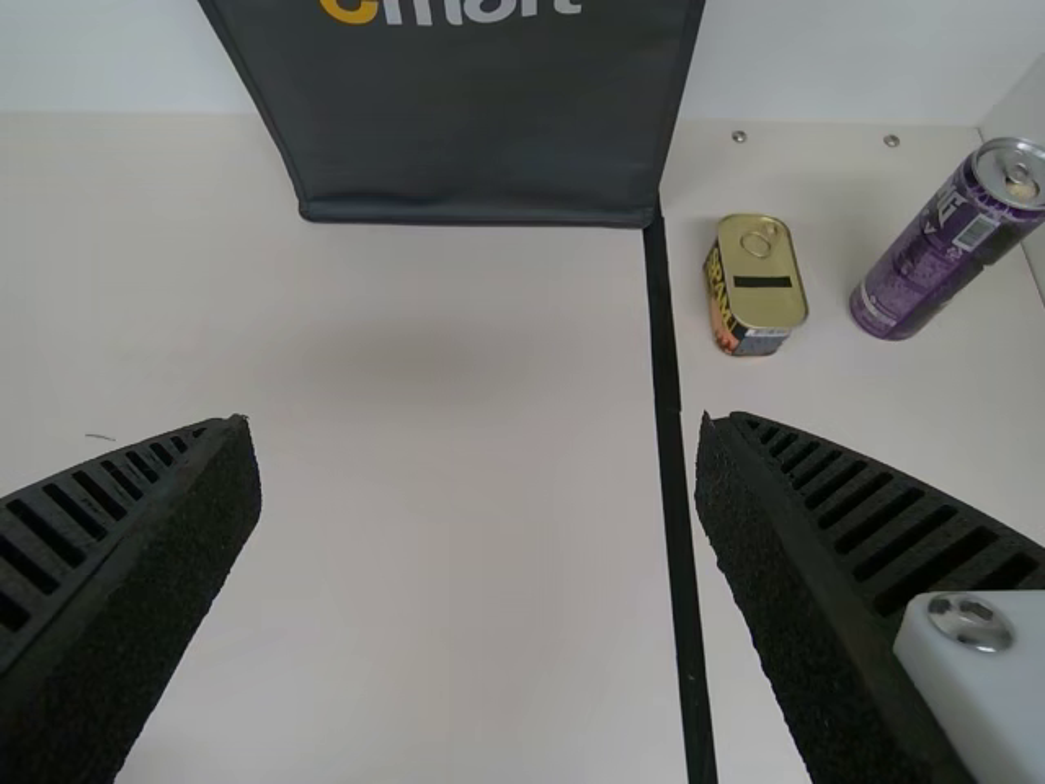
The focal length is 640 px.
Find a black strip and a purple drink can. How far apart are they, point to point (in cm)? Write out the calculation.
Black strip: at (665, 391), depth ≈ 47.7 cm
Purple drink can: at (988, 204), depth ≈ 36.7 cm
Difference across the image ≈ 19.7 cm
Depth difference = 47.7 − 36.7 = 11.0 cm
Total distance = √(difference across the image² + depth difference²) = √(19.7² + 11.0²) = 22.6 cm
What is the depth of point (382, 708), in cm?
38.7
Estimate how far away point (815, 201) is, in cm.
55.6
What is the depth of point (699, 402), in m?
0.474
